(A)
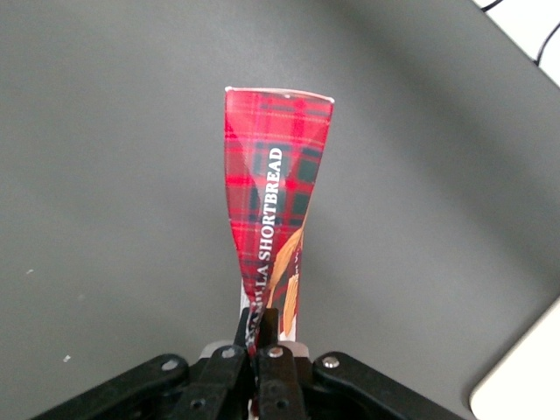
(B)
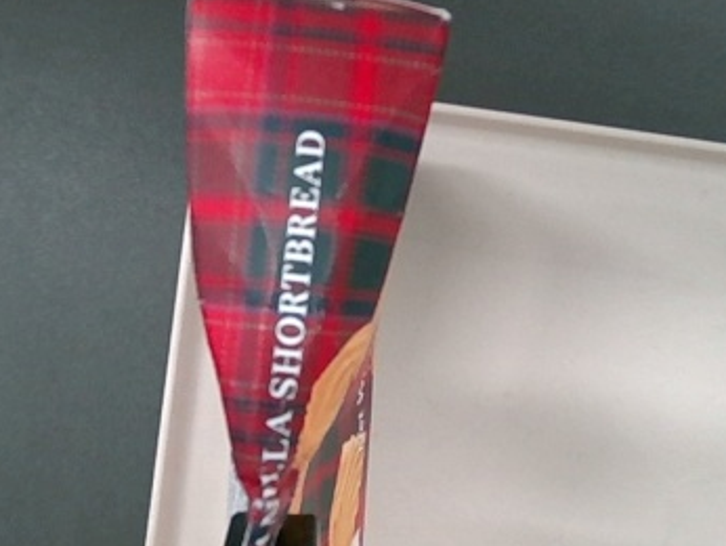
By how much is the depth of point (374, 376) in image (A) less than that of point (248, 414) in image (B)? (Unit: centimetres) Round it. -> 2
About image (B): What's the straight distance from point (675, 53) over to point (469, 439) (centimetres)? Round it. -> 16
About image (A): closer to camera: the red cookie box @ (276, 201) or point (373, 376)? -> point (373, 376)
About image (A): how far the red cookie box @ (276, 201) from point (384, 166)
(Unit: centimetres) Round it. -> 39
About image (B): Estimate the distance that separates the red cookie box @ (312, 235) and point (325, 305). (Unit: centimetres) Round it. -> 1
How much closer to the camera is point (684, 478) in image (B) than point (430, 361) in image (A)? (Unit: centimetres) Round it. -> 24
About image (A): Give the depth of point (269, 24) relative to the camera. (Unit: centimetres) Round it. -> 45
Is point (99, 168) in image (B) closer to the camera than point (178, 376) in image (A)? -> nope
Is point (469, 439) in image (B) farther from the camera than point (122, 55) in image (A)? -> nope
